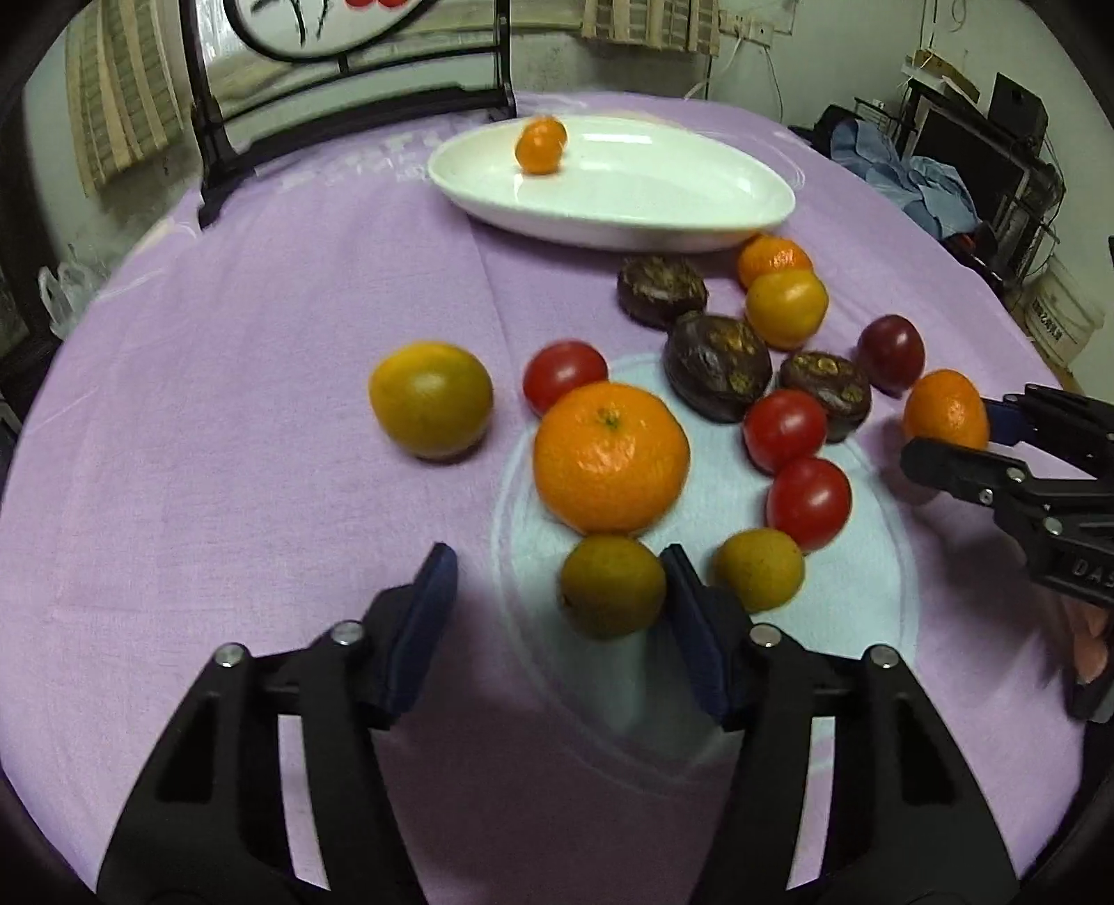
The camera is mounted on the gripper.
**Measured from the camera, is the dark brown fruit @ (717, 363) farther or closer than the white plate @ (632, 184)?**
Closer

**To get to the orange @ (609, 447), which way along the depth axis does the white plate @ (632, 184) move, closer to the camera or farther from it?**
Closer

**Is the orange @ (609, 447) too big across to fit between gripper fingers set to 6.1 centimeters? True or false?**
False

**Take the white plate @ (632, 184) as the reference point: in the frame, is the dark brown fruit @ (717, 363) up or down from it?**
Down

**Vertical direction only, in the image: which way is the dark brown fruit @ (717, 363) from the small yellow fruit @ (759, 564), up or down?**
Up

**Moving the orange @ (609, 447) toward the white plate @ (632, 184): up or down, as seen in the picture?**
Up

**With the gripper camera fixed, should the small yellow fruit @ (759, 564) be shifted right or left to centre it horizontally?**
Left

